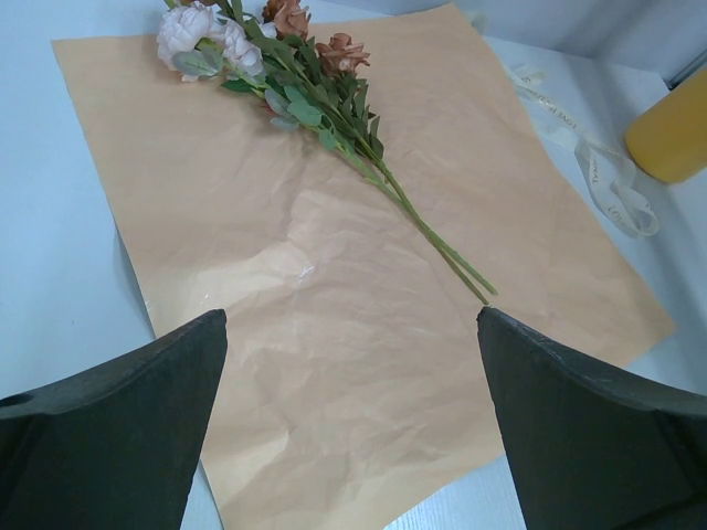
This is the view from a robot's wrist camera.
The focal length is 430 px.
> In terms of distance from the camera, does the surface at (48,60) exceed the surface at (548,204)?
Options: No | Yes
No
> Need to know if the surface at (318,50) is further from the camera than the surface at (499,447).
Options: Yes | No
Yes
> how far the surface at (540,448) from the surface at (369,334)
Options: 30 centimetres | 19 centimetres | 12 centimetres
30 centimetres
> Report the depth value at the surface at (540,448).
Options: 5 centimetres | 10 centimetres | 39 centimetres | 20 centimetres
10 centimetres
> distance camera the surface at (369,334)
Options: 40 centimetres | 75 centimetres
40 centimetres
> Camera distance of the surface at (351,264)?
Options: 7 centimetres | 24 centimetres | 13 centimetres | 42 centimetres
42 centimetres
